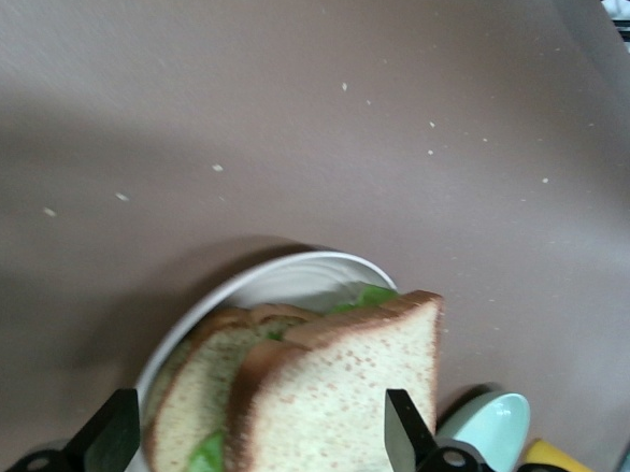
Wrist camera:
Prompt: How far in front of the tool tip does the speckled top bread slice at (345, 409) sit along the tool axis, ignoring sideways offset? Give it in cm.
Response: The approach-axis offset between the TCP and the speckled top bread slice at (345, 409) is 4 cm.

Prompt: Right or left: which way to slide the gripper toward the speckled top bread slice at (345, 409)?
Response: The speckled top bread slice at (345, 409) is positioned to the gripper's right.

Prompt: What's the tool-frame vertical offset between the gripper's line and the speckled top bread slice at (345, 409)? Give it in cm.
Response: The TCP, moving up or down in the tool frame to center on the speckled top bread slice at (345, 409), needs to go 3 cm down.

